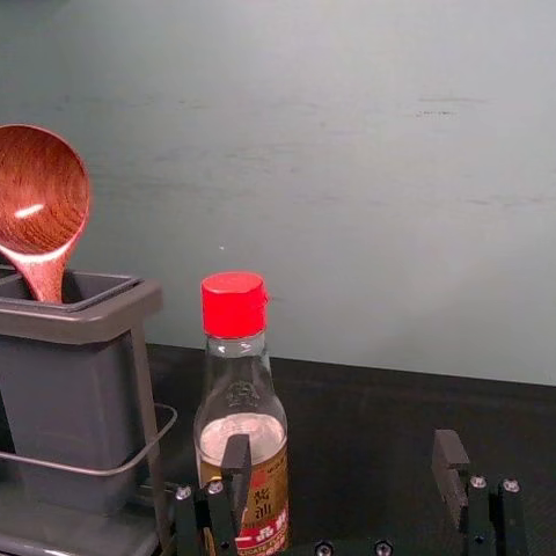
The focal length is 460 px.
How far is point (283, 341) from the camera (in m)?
0.85
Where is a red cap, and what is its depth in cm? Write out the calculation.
Location: (233, 295)
Edge pixels: (203, 304), (265, 304)
Size in the image = 265 - 203 = 62 px
Real size: about 2.8 cm
Depth = focal length * real size / size in the image = 460 * 2.8 / 62 = 20.8 cm
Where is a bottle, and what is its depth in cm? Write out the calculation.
Location: (240, 404)
Edge pixels: (195, 414), (283, 413)
Size in the image = sqrt((283 - 195)^2 + (414 - 413)^2) = 88 px
Real size: about 4.5 cm
Depth = focal length * real size / size in the image = 460 * 4.5 / 88 = 23.5 cm
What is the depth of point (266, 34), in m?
0.68
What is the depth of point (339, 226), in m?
0.76
